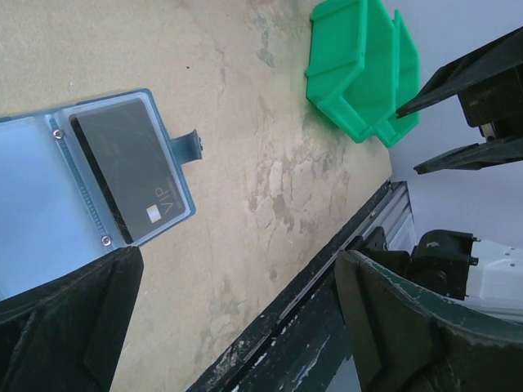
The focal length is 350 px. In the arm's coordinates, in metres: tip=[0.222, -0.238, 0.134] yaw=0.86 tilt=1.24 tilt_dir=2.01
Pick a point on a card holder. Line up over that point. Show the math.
Card holder: at (2, 196)
Going straight down, the gripper lands at: (94, 260)
Error right in the picture ≈ -0.059 m
Error up in the picture ≈ 0.031 m
Picture right, in the arm's axes = (cos(yaw), sin(yaw)) = (cos(0.86), sin(0.86)) = (0.652, 0.758)
Picture up, in the arm's axes = (-sin(yaw), cos(yaw)) = (-0.758, 0.652)
Move = error right × picture right + error up × picture up = -0.059 × (0.652, 0.758) + 0.031 × (-0.758, 0.652) = (-0.062, -0.025) m
Target = tip + move = (0.222, -0.238) + (-0.062, -0.025) = (0.160, -0.263) m
Length of the move = √((-0.062)² + (-0.025)²) = 0.067 m
Lined up before moving (within 0.02 m)? 0.067 ≥ 0.02, so no
